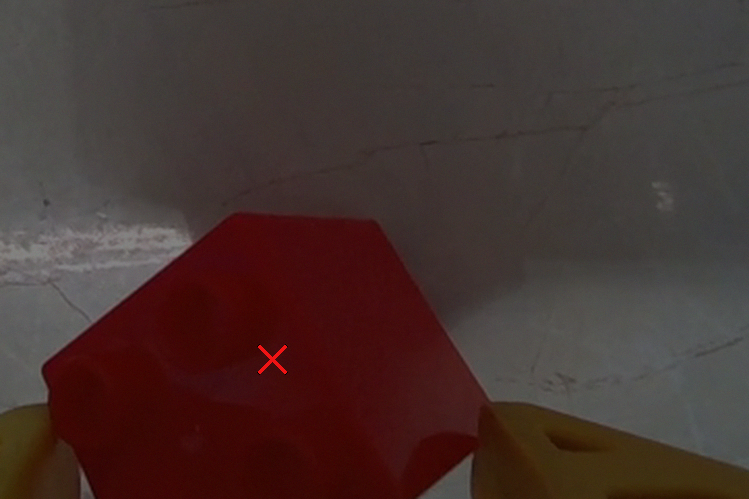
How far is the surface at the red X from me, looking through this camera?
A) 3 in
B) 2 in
A

